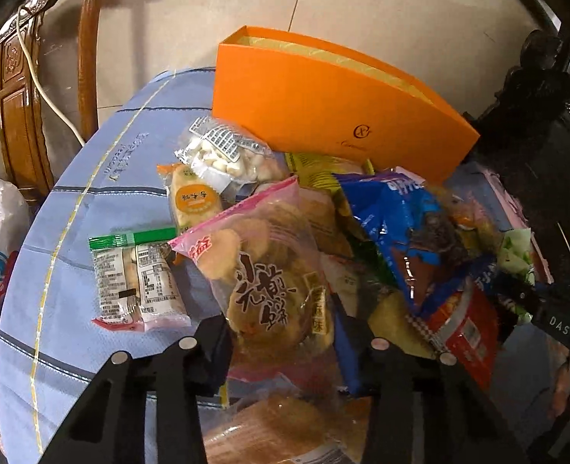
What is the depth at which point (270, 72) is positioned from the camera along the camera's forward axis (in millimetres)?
177

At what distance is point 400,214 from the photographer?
0.427ft

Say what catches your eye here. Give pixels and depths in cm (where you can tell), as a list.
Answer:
- green-topped packet [133,279]: 12.9 cm
- wooden chair [21,114]
- blue tablecloth [95,202]: 16.8 cm
- blue packet [398,226]: 13.0 cm
- orange-label packet [194,202]: 16.5 cm
- open orange box [325,102]: 20.3 cm

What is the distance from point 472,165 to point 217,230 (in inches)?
23.67

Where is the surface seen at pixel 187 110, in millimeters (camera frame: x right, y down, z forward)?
(-134, -168, 276)

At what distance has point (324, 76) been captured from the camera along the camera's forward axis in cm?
18.0

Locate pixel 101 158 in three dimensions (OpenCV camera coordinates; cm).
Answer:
(-20.8, -8.6, 19.9)

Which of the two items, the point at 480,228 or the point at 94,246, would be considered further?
the point at 480,228

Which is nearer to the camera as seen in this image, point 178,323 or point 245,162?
point 178,323

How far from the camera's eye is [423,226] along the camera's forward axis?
133 mm

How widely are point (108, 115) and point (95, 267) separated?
52.1 cm

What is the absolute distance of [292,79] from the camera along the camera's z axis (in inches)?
7.21

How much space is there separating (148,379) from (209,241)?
0.06 meters

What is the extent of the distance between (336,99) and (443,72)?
15.37 inches

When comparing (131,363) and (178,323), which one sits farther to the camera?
(178,323)

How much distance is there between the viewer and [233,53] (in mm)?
158

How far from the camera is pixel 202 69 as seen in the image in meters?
0.36

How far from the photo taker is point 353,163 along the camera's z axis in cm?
25.0
